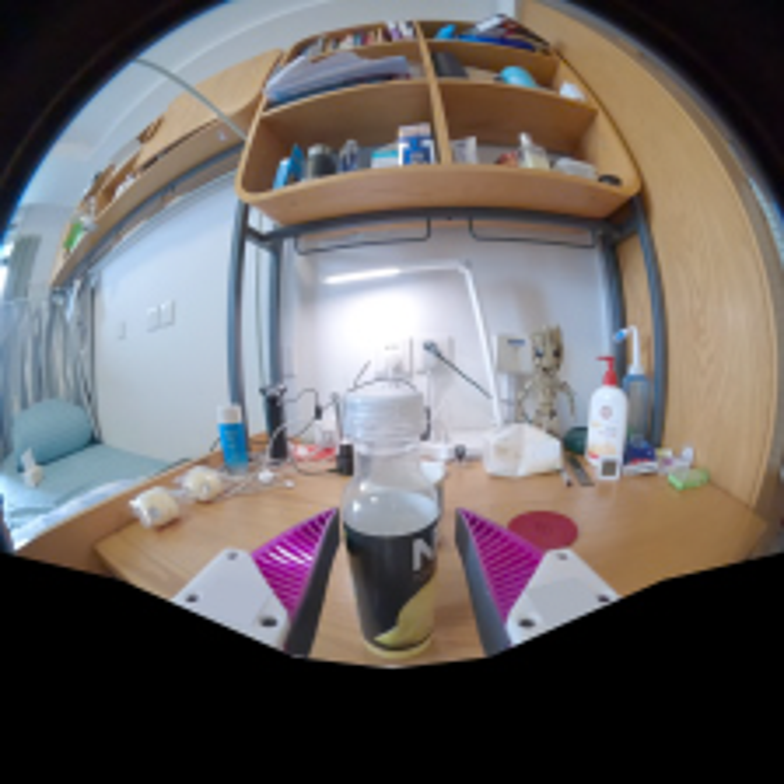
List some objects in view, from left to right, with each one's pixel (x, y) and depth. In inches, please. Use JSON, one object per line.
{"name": "white roll", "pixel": [155, 505], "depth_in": 11.0}
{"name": "white roll", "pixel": [204, 484], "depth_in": 14.7}
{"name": "blue bottle", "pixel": [232, 432], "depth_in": 19.1}
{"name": "white desk lamp", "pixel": [463, 267], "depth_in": 23.5}
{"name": "clear plastic bottle", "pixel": [530, 155], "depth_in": 14.8}
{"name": "red round coaster", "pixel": [547, 530], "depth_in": 11.7}
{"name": "groot figurine", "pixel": [547, 351], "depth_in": 20.3}
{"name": "green plastic item", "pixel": [575, 439], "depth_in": 21.5}
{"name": "white pump bottle", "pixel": [607, 411], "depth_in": 17.1}

